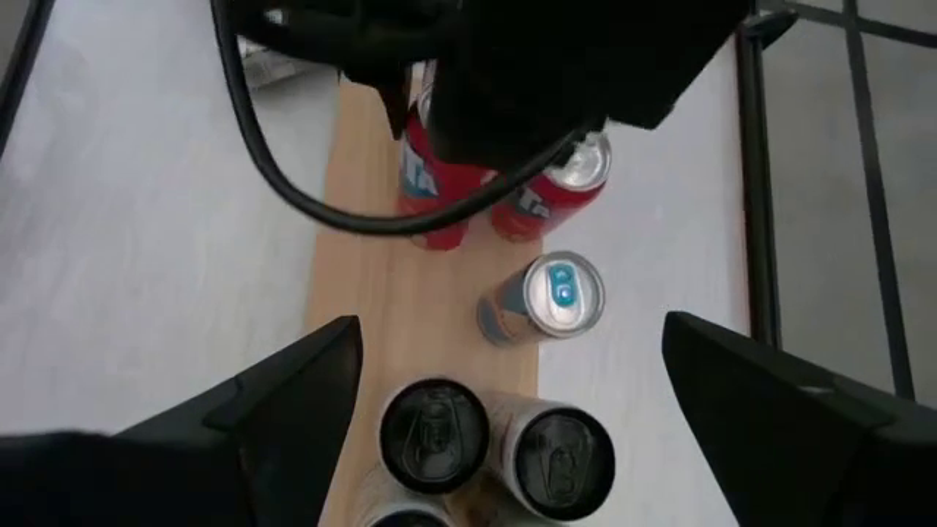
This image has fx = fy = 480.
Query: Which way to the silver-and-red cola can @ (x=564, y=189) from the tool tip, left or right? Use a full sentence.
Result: To grasp the silver-and-red cola can @ (x=564, y=189), the jaws have to slide right.
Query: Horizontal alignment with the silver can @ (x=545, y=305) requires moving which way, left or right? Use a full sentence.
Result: Compared with the jaws, the silver can @ (x=545, y=305) is off to the right.
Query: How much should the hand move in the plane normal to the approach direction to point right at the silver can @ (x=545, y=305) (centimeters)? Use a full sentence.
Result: In the tool frame, pointing the fingers straight at the silver can @ (x=545, y=305) calls for a shift of 3.6 centimetres right and 6.3 centimetres down.
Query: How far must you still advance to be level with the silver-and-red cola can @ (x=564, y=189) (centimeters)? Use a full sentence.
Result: Measured along the approach axis, the fingertips are short of the silver-and-red cola can @ (x=564, y=189) by 20.8 centimetres.
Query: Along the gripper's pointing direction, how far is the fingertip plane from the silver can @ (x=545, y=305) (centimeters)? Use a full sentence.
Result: The remaining forward travel before the fingers are even with the silver can @ (x=545, y=305) is 15.4 centimetres.
